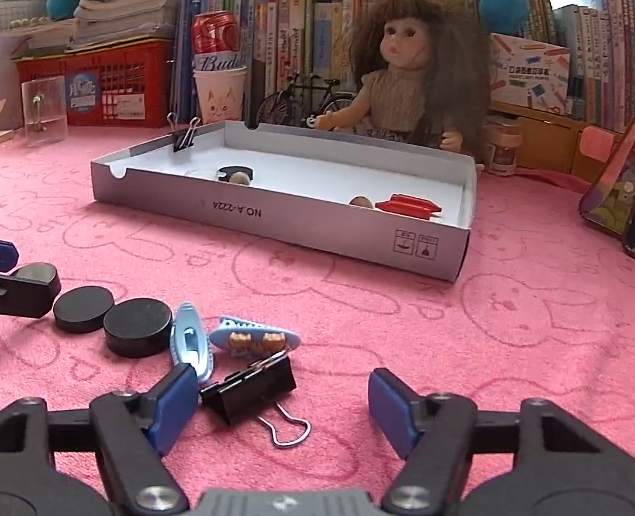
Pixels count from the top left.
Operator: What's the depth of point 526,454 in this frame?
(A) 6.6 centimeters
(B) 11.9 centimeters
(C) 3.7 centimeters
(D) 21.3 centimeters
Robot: A
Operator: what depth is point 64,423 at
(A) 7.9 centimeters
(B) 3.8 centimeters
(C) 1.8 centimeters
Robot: A
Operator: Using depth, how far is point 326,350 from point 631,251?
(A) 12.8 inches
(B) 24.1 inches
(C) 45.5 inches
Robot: A
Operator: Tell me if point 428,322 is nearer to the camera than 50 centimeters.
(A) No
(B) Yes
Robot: B
